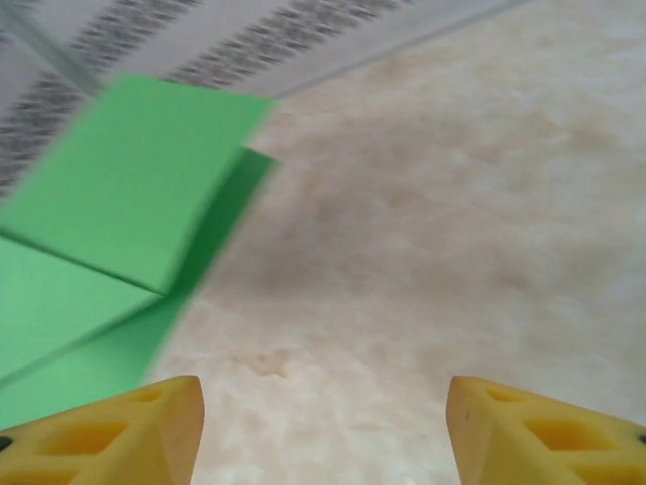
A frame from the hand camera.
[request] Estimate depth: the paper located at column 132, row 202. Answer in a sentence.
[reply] In this image, the depth of the paper located at column 132, row 202 is roughly 16.7 centimeters.
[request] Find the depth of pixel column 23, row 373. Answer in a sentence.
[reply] From where the picture was taken, pixel column 23, row 373 is about 16.0 centimeters away.
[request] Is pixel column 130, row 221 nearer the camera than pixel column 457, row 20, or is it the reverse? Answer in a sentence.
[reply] Comparing how far pixel column 130, row 221 and pixel column 457, row 20 are from the camera, the nearer is pixel column 130, row 221.
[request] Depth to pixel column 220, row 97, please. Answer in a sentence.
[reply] The photo places pixel column 220, row 97 at a depth of 18.8 centimeters.
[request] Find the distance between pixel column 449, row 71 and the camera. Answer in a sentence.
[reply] The estimated depth of pixel column 449, row 71 from the camera is 44.7 centimeters.
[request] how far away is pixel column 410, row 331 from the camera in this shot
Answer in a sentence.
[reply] Pixel column 410, row 331 appears at a camera distance of 30.7 centimeters.
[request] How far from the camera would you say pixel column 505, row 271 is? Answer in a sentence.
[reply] From the lens, pixel column 505, row 271 is about 29.0 centimeters away.
